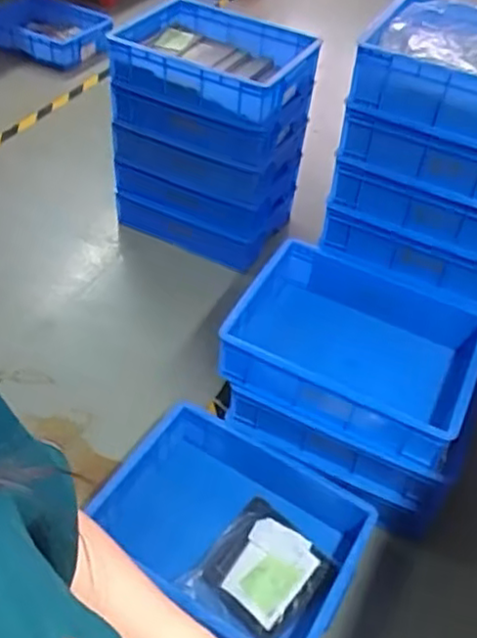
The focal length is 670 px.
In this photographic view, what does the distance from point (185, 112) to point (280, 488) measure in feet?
2.656

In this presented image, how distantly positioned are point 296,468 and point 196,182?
0.710m

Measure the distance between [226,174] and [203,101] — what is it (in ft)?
0.601

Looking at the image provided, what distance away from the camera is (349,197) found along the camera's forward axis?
47.56 inches

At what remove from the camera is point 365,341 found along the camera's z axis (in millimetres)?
1338

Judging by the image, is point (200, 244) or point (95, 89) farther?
point (95, 89)

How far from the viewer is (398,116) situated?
106.2 centimetres

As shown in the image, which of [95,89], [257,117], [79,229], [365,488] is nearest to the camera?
[365,488]

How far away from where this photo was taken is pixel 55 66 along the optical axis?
225.0 cm

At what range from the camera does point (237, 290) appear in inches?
64.78

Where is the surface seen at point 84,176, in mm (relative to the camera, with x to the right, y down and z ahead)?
(-418, -387, 1803)

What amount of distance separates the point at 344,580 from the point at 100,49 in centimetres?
194.2

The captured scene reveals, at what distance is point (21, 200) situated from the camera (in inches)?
69.77

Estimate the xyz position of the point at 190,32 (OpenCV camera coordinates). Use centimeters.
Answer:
(-11.5, -67.5, 154.1)

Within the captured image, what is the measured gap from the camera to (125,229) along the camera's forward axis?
1.727 meters

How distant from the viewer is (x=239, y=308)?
3.844ft

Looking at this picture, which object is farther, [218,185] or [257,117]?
[218,185]

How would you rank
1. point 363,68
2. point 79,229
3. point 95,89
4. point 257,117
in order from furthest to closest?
1. point 95,89
2. point 79,229
3. point 257,117
4. point 363,68

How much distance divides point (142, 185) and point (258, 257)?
13.32 inches

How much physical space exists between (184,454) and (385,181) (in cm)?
61.0

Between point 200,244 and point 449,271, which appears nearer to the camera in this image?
point 449,271

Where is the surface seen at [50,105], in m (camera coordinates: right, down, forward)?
(-0.590, -0.669, 2.063)

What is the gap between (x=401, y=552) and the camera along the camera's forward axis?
3.937ft
